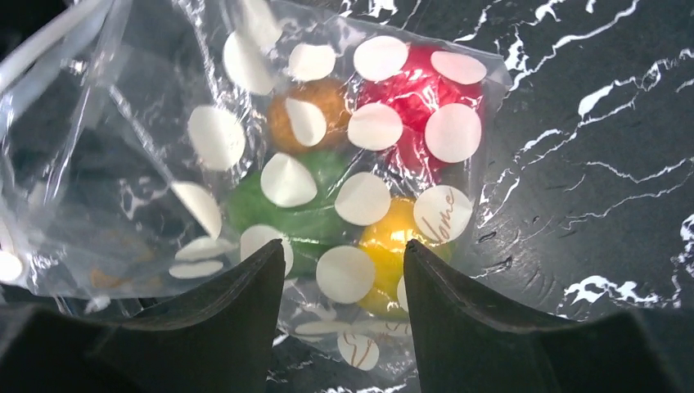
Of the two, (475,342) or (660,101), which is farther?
(660,101)

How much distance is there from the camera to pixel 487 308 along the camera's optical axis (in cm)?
8.3

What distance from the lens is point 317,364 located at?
27.2 cm

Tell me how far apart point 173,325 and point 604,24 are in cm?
29.8

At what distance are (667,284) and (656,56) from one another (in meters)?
0.15

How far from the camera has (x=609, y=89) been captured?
9.16 inches

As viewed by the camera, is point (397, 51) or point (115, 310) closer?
point (397, 51)

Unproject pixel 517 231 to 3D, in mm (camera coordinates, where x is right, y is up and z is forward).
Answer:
(117, -21, 244)

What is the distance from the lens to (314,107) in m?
0.19

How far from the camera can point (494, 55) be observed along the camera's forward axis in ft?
0.81

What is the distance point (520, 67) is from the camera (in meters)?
0.24

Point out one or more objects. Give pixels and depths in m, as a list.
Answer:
- fake food (304, 214): 0.188 m

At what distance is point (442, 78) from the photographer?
180 mm

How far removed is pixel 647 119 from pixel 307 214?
228 mm

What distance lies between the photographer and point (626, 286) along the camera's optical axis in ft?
0.76

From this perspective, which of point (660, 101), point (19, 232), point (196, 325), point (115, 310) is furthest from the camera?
point (115, 310)

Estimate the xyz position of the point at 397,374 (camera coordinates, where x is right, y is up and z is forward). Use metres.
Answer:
(0.037, -0.128, 0.260)

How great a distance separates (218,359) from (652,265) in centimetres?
26.9
